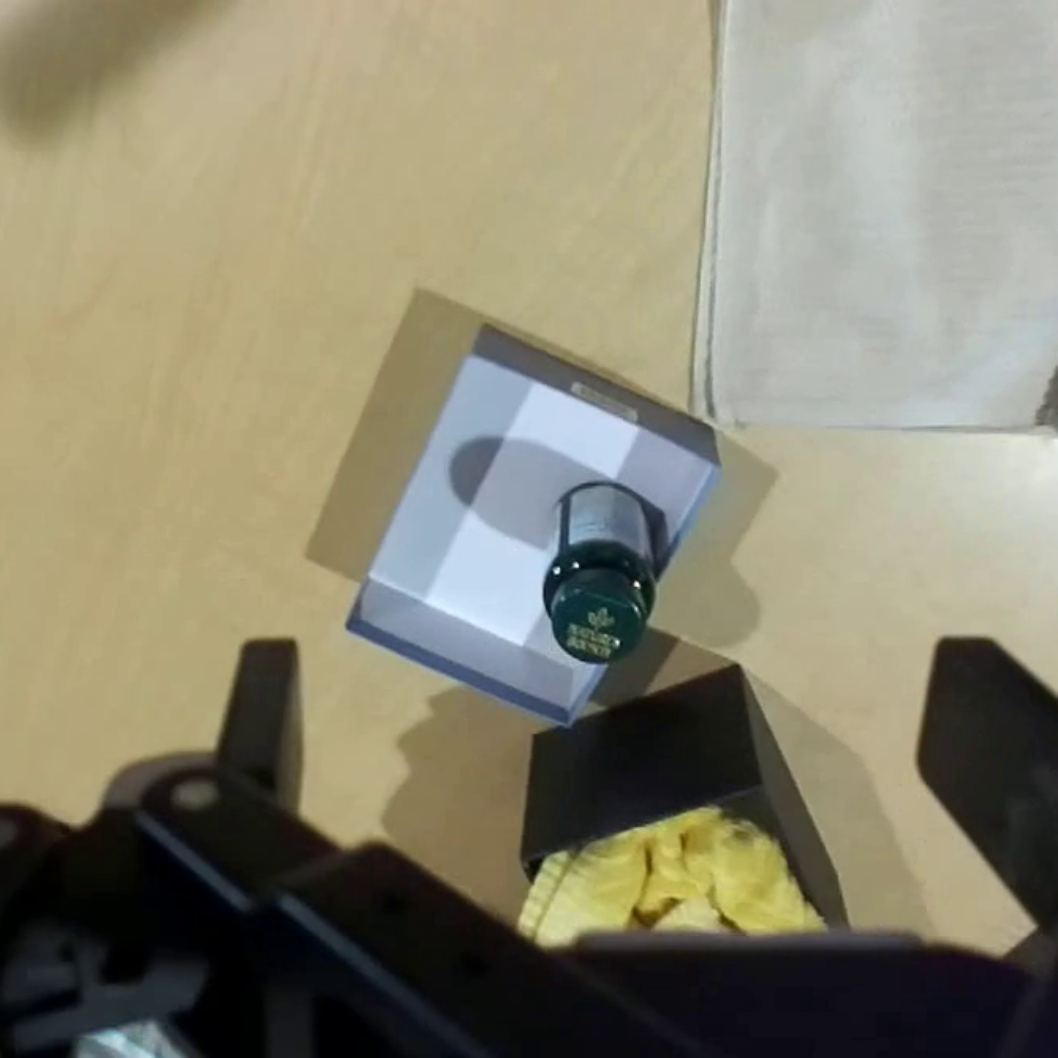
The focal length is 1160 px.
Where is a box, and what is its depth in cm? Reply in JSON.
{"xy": [540, 432], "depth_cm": 57.3}
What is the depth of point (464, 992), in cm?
8.2
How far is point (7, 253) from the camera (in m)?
0.580
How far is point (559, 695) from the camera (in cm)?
59.3
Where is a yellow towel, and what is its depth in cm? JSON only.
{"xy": [693, 872], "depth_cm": 54.8}
